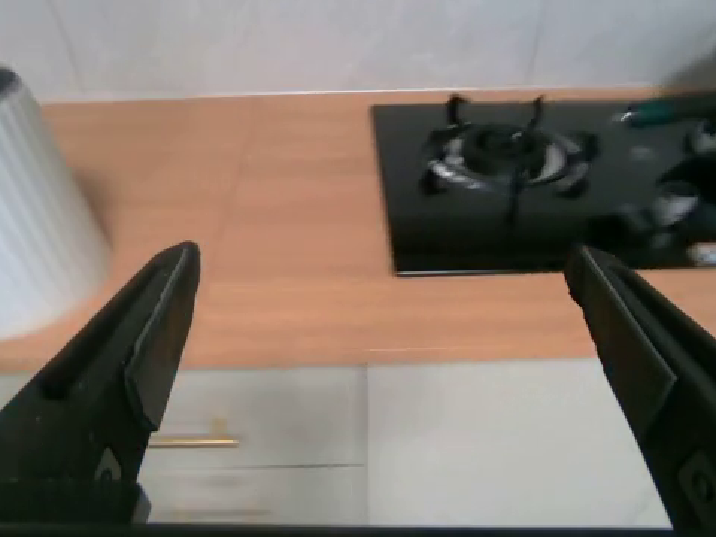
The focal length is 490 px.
How far from the camera would you say the spot at (20, 376) is, in meters? Answer in a sentence.

The image puts the spot at (20, 376) at a depth of 0.471 metres.

How far away from the viewer does the spot at (264, 305) sit, in meters? Answer in a sentence.

The camera's distance to the spot at (264, 305) comes out to 0.472 metres.

In terms of depth, which comes first from the camera: the spot at (330, 293) or the spot at (220, 27)? Answer in a sentence.

In the depth comparison of the spot at (330, 293) and the spot at (220, 27), the closer one is the spot at (330, 293).

Depth order question: does the spot at (661, 178) come after the spot at (72, 67) going away from the camera? True or false?

false

What's the depth to the spot at (73, 282), in meters? Answer in a sentence.

The distance between the lens and the spot at (73, 282) is 0.477 metres.

Based on this photo, what's the distance between the spot at (661, 178) and the spot at (330, 293), in meters? Answer in a sentence.

Taking depth into account, the spot at (661, 178) and the spot at (330, 293) are 0.440 metres apart.

